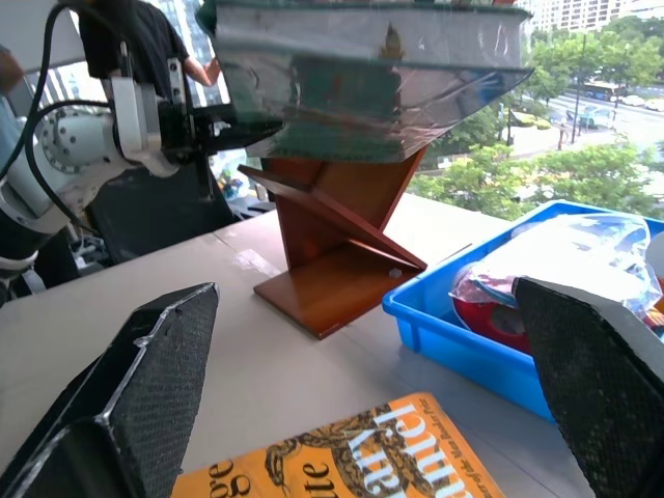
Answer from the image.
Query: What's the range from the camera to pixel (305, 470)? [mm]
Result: Looks like 289 millimeters.
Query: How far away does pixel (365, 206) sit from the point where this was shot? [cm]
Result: Depth: 52.9 centimeters.
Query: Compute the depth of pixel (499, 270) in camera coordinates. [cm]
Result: 39.8 centimeters from the camera.
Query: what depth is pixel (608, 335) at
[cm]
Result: Looks like 6.7 centimeters.
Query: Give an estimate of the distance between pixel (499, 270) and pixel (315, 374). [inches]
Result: roughly 8.4 inches
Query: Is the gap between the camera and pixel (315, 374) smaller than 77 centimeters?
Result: yes
